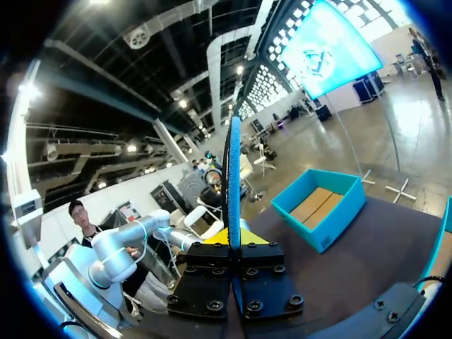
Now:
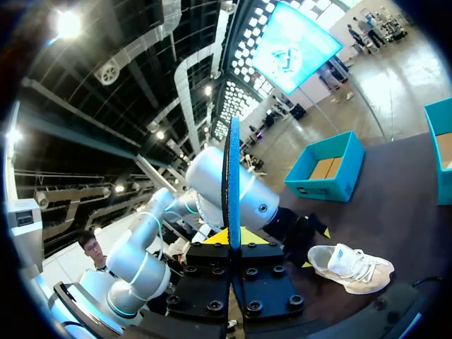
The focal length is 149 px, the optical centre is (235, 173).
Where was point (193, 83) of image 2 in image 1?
[226, 60]
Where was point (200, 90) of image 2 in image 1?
[232, 68]
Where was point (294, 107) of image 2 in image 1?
[321, 108]
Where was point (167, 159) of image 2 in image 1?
[185, 128]
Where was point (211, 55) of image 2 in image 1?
[249, 36]
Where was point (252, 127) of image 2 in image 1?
[275, 115]
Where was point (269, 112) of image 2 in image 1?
[295, 105]
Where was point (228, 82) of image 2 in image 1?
[261, 66]
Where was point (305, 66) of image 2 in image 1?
[336, 74]
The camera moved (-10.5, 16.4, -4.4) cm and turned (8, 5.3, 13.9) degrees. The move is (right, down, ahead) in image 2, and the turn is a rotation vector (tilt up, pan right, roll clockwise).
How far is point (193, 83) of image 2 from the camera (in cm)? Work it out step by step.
Same point in image 1: (226, 60)
Lens distortion: too large to triangulate
Depth ≈ 582.8 cm
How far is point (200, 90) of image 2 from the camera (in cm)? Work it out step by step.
Same point in image 1: (232, 68)
Lens distortion: too large to triangulate
Depth ≈ 639.5 cm
